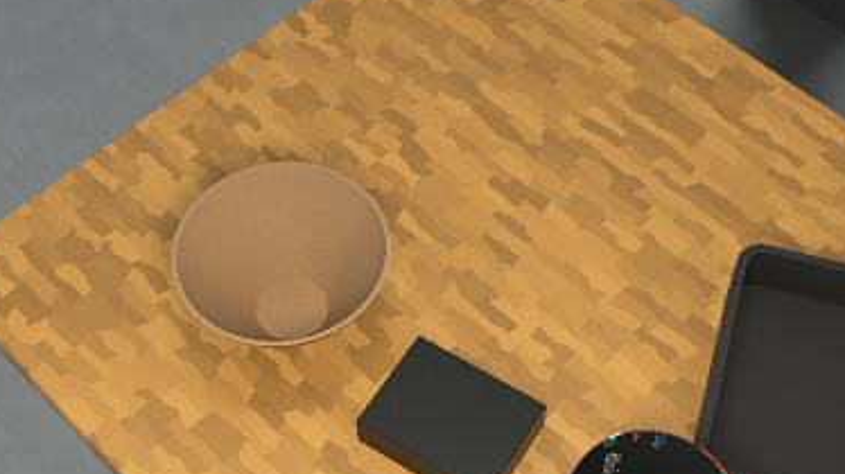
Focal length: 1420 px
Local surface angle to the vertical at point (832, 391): 90 deg
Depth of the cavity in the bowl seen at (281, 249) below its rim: 7 cm
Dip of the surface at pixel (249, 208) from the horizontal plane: 60 deg
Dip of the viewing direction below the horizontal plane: 56 deg
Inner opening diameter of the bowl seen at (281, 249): 13 cm
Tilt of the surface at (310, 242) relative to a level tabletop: 58 deg
